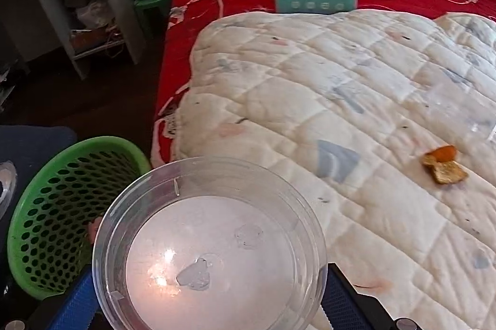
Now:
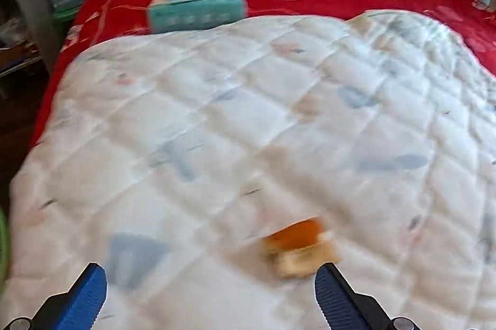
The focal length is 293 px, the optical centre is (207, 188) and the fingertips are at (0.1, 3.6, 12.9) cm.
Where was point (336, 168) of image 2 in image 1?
[453, 119]
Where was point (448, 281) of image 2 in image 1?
out of view
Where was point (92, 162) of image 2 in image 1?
[280, 92]
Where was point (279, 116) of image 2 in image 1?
[406, 82]
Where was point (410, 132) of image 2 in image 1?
[494, 104]
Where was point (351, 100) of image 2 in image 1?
[451, 77]
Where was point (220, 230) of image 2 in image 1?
[391, 148]
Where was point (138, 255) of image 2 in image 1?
[340, 158]
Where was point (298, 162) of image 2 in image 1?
[428, 112]
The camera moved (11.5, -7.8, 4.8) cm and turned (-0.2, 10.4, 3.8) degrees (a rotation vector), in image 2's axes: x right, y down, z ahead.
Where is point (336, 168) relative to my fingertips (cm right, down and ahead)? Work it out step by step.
In image 1: (453, 119)
Lens distortion: too large to triangulate
Estimated depth ~ 23.5 cm
Right of the camera ~ 11.1 cm
Down from the camera ~ -1.7 cm
From the fingertips = (right, down, depth) - fingertips = (11.1, -1.7, 23.5) - (0.1, 3.6, 12.9) = (11.0, -5.3, 10.6) cm
Between the fingers? no
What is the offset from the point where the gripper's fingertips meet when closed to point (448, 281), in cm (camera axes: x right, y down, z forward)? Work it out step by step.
In image 1: out of view, so can't triangulate
Estimated depth ~ 16.3 cm
Right of the camera ~ 19.1 cm
Down from the camera ~ 7.4 cm
From the fingertips = (right, down, depth) - fingertips = (19.1, 7.4, 16.3) - (0.1, 3.6, 12.9) = (19.0, 3.8, 3.4) cm
Between the fingers? no
